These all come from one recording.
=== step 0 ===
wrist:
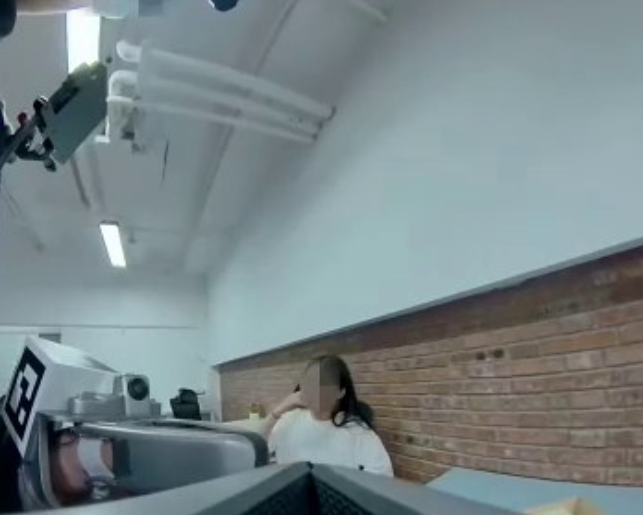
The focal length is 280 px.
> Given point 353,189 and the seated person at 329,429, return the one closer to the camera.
the seated person at 329,429
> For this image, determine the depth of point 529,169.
0.79 meters
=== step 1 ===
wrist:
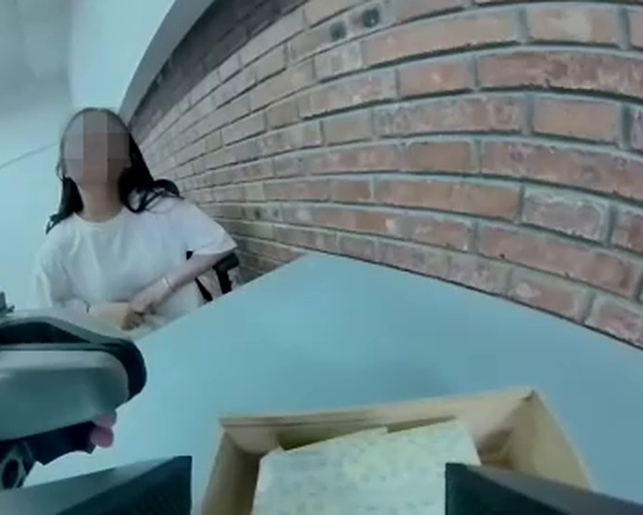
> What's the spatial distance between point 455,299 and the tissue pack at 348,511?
0.38 meters
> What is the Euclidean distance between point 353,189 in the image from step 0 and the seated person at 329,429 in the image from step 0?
1.24 meters
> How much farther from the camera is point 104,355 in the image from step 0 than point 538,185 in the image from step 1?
3.28 meters
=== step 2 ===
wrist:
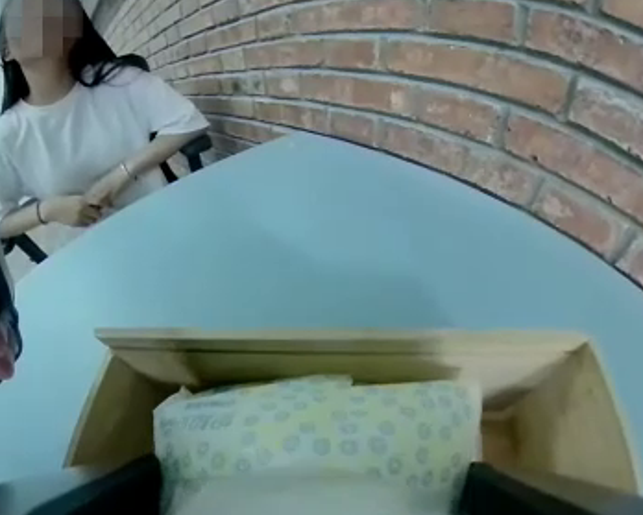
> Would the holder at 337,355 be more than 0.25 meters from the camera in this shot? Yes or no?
no
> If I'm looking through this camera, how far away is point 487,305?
0.22 meters
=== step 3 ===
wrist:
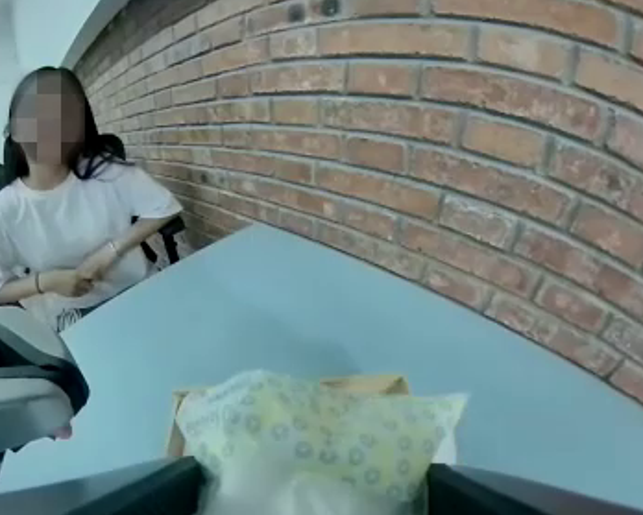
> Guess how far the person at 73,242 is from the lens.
0.62 meters
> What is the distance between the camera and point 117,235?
0.71 meters
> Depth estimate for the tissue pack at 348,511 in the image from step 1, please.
0.11 meters
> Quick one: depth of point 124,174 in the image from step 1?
0.69 meters
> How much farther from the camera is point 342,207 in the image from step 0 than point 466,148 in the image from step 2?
1.27 meters
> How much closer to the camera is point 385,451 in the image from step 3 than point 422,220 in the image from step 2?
0.25 meters
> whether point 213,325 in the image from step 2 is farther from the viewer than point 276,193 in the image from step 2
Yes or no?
no
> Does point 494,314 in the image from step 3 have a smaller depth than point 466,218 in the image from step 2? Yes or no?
no
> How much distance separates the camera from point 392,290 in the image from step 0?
1.20 meters
